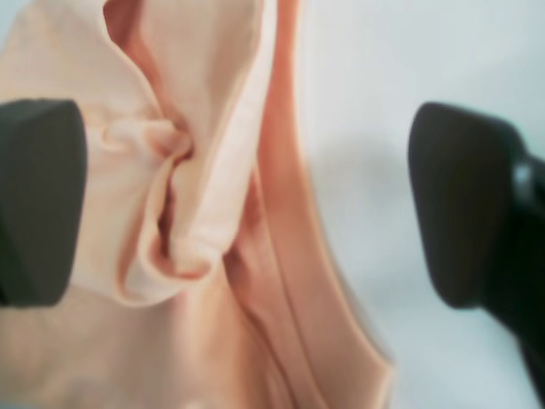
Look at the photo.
Please tell me the depth of pixel [506, 367] as seen from the camera. Report lengths in centimetres. 11.9 cm
distance camera pixel [453, 47]
Report lengths in centimetres. 11.6 cm
Camera distance of pixel [326, 22]? Report lengths in centimetres. 13.8 cm
